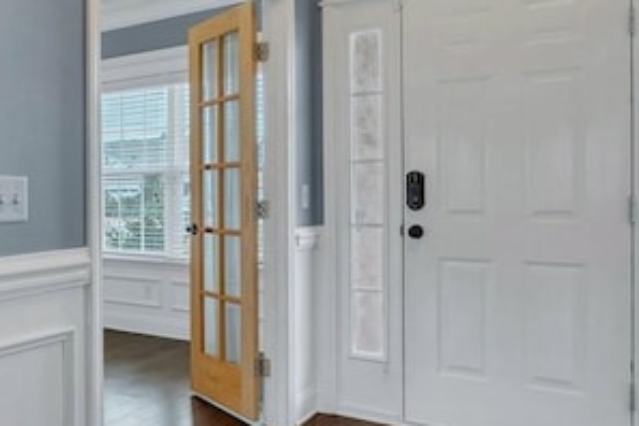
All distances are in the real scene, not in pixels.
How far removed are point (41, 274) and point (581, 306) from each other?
7.13 feet

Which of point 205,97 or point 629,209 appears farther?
point 205,97

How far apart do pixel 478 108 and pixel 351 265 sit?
0.96m

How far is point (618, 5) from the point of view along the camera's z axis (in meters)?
2.65

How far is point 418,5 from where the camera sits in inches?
116

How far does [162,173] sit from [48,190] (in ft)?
10.7

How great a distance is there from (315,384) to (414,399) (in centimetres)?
50

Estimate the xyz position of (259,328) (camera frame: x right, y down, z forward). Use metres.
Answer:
(-0.31, 0.57, 3.03)

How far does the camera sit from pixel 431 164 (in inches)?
117

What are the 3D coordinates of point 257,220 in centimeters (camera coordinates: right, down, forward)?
(-32, 4, 301)

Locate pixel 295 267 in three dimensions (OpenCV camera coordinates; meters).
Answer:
(-0.14, 0.27, 3.04)

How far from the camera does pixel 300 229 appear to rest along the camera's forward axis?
306 cm

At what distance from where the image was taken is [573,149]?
8.97 feet

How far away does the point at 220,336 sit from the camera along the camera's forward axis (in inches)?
129

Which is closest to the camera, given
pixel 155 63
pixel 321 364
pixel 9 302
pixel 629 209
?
pixel 9 302

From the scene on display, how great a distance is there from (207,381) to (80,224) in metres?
1.80

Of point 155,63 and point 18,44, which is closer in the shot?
point 18,44

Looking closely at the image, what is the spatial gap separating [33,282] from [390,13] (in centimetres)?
215

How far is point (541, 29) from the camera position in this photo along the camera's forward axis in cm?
277

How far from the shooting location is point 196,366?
3441 mm

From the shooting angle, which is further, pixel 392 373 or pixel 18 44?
pixel 392 373

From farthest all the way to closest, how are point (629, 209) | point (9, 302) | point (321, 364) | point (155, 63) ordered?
point (155, 63)
point (321, 364)
point (629, 209)
point (9, 302)

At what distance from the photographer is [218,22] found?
3.20 metres
